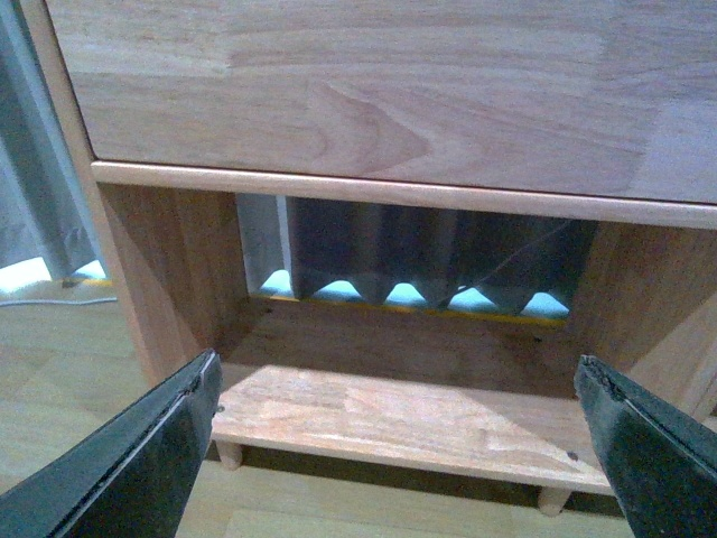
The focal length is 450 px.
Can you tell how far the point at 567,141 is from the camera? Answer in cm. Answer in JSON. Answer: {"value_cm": 31.1}
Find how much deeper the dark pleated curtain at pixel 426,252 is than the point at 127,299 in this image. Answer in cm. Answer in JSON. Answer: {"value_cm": 36.4}
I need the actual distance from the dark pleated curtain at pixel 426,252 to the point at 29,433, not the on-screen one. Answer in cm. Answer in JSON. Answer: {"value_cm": 71.5}
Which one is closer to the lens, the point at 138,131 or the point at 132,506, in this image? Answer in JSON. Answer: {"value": "point at 132,506"}
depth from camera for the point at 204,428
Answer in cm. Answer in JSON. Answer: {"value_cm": 9.3}
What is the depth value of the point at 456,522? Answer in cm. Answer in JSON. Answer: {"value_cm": 60.1}
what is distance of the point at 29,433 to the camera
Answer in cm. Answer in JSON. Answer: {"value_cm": 70.2}
